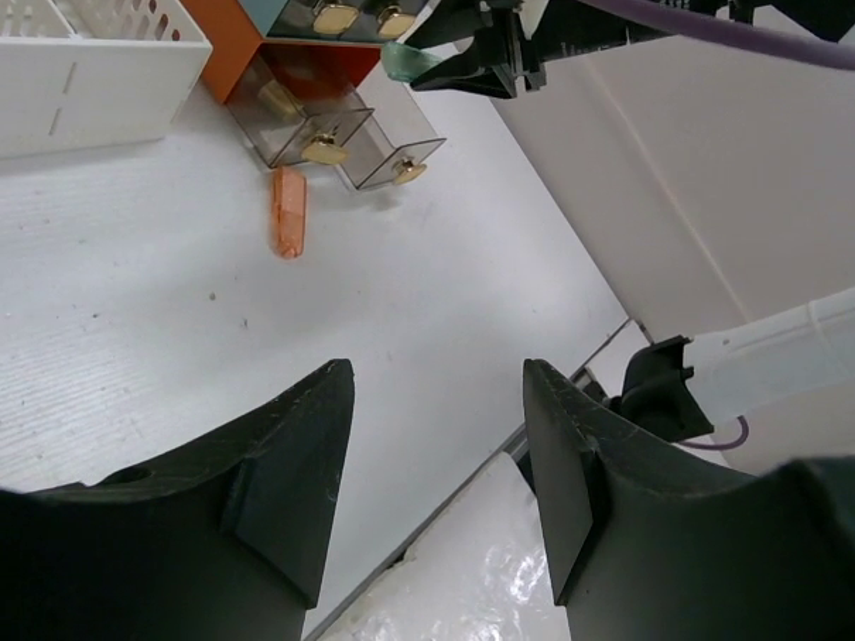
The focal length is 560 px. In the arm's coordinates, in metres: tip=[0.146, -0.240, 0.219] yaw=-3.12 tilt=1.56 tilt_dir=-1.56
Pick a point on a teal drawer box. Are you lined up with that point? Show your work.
Teal drawer box: pixel (308, 2)
Where the gripper would land if lowered vertically: (165, 544)
Error right in the image ≈ -0.047 m (as if seen from straight overhead; perspective puts the point's pixel right of the landing spot)
Error up in the image ≈ 0.335 m
Image right, in the arm's axes = (cos(yaw), sin(yaw)) = (cos(-3.12), sin(-3.12)) = (-1.000, -0.022)
Image up, in the arm's axes = (-sin(yaw), cos(yaw)) = (0.022, -1.000)
Move = error right * image right + error up * image up = -0.047 * (-1.000, -0.022) + 0.335 * (0.022, -1.000) = (0.054, -0.334) m
Target = tip + move = (0.146, -0.240) + (0.054, -0.334) = (0.200, -0.574) m
Distance to move = sqrt(0.054^2 + (-0.334)^2) = 0.338 m
Lined up (within 0.02 m)? 0.338 >= 0.02, so no
